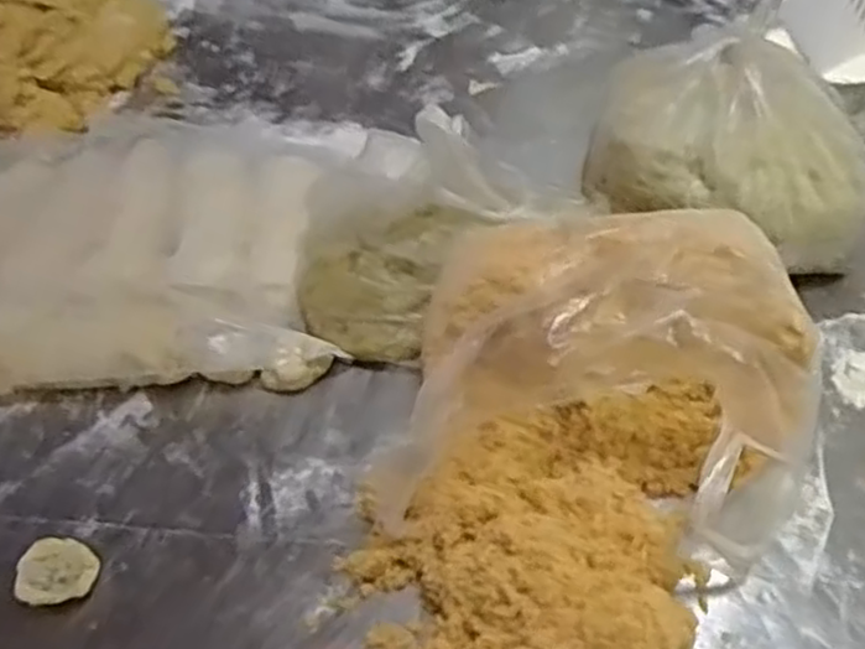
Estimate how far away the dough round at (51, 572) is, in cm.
61.3
